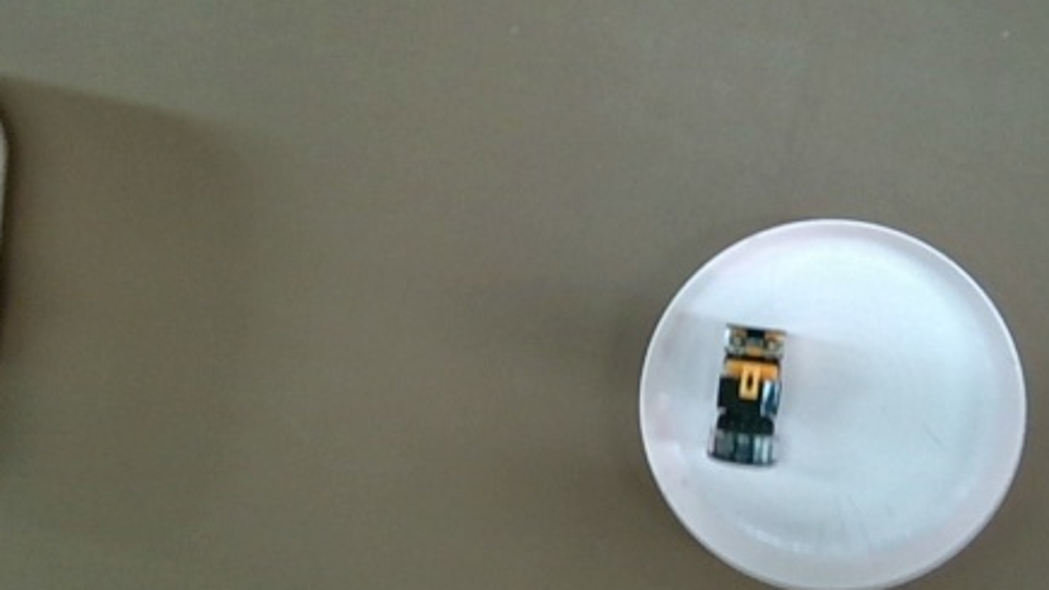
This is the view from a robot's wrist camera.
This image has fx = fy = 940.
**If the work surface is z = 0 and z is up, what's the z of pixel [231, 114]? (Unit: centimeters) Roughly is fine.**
0

